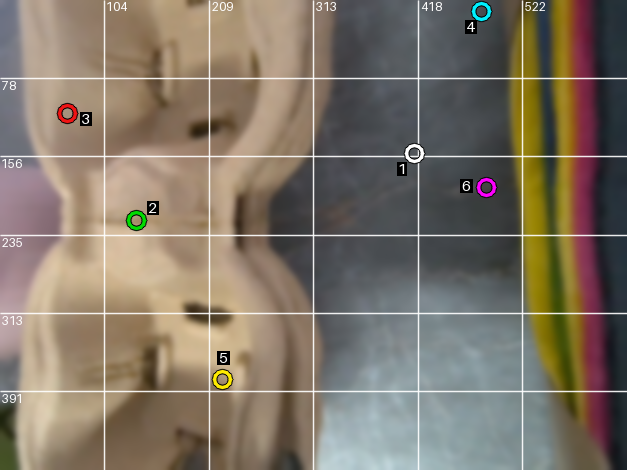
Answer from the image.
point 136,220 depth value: 105 mm
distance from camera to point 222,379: 145 mm
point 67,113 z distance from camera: 122 mm
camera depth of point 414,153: 143 mm
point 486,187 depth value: 137 mm
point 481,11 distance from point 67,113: 138 mm
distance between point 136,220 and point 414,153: 95 mm
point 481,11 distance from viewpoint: 137 mm
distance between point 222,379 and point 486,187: 111 mm
